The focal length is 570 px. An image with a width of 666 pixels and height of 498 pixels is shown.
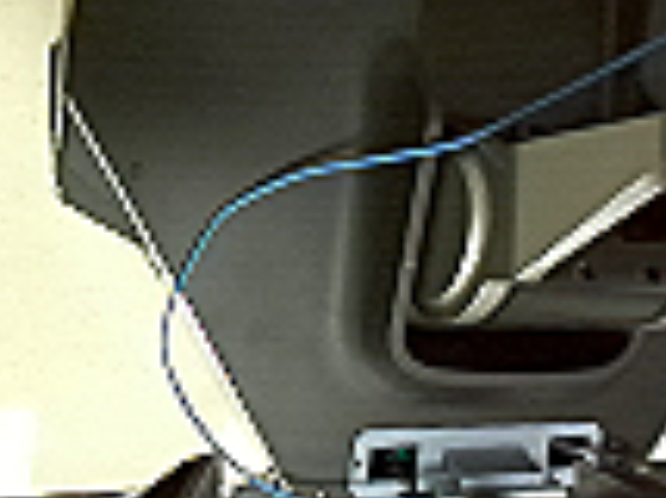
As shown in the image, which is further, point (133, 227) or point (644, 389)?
point (644, 389)

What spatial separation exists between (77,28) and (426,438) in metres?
0.368

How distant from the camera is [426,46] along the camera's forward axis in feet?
1.391

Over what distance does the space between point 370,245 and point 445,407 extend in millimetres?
141

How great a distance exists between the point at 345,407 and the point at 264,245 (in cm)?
13.1

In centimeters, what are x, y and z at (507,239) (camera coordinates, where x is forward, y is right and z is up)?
(33.9, 10.2, 0.6)

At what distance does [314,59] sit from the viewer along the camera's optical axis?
367 millimetres

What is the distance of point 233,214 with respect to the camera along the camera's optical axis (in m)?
0.364

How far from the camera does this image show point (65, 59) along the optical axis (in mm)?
334

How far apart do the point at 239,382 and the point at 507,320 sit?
0.178 meters

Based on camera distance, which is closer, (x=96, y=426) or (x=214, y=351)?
(x=214, y=351)

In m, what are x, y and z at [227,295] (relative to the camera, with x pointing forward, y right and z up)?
(0.369, -0.070, -0.031)

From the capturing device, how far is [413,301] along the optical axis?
37.6 cm

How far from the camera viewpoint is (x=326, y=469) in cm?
40.9

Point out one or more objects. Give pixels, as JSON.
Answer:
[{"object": "blue cable", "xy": [239, 202]}]

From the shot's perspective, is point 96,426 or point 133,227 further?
point 96,426

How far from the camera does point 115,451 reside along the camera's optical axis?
73.2cm

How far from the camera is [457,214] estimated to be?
0.347 metres
